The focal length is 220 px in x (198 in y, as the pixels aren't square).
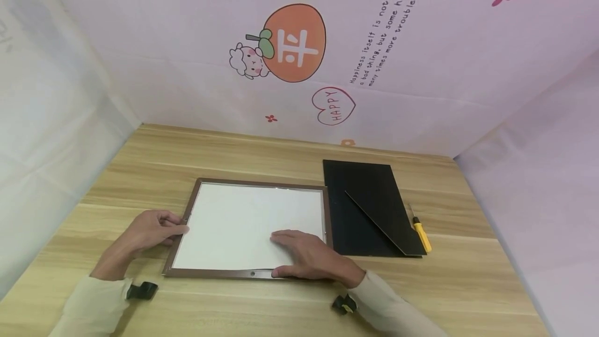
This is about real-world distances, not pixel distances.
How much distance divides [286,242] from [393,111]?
440 millimetres

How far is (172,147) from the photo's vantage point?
60.6 cm

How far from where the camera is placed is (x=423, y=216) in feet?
1.896

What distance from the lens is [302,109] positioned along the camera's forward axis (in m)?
0.584

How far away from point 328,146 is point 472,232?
0.448 metres

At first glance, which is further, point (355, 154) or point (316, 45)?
point (355, 154)

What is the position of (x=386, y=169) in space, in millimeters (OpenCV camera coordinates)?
(281, 6, 674)

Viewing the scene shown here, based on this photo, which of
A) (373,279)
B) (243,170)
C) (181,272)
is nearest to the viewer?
(373,279)

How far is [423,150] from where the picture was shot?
721 millimetres

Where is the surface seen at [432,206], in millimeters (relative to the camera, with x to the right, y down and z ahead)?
(370, 114, 592)

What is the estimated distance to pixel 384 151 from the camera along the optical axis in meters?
0.714

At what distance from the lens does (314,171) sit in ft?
2.045

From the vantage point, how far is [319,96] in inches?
21.22

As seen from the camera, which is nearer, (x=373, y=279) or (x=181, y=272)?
(x=373, y=279)

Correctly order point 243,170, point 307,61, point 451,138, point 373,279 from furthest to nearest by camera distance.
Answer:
point 451,138, point 243,170, point 307,61, point 373,279

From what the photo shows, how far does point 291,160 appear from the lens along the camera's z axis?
0.630 metres

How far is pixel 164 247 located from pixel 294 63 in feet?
1.652

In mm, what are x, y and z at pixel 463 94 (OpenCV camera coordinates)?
(387, -188, 509)

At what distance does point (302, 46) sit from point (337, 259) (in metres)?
0.444

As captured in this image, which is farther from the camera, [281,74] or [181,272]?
[281,74]

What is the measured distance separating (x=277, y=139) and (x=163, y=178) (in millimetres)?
328

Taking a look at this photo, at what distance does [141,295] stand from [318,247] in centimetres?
31.9

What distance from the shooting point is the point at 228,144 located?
0.631m
